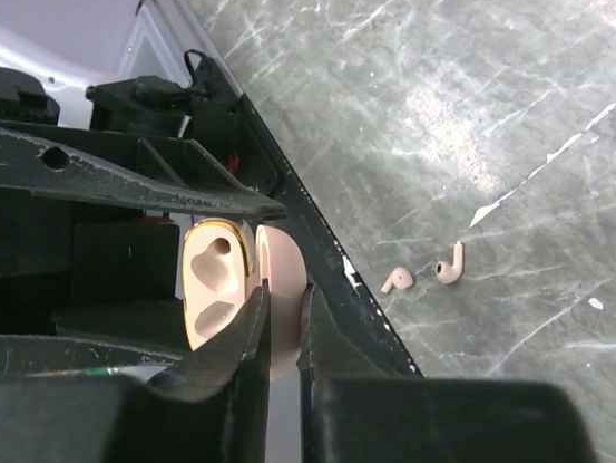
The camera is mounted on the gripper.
Under 20in from the camera, point <377, 272>?
(A) Yes
(B) No

(A) Yes

Determine whether point <155, 37> is positioned at a distance of less than 11in from the camera.
(A) No
(B) Yes

(A) No

Which one's further back, point <67, 279> or point <344, 78>?
(A) point <344, 78>
(B) point <67, 279>

(A) point <344, 78>

please estimate depth for point <593, 125>
(A) 88.3in
(B) 42.9in
(C) 20.9in
(D) 10.1in

(D) 10.1in

How far apart are point <67, 279> and point <344, 78> in real space, point to point?
(A) 4.9in
(B) 7.4in
(C) 11.1in

(C) 11.1in

Is point <598, 132> in excess of 5in from the lens?
(A) No
(B) Yes

(B) Yes

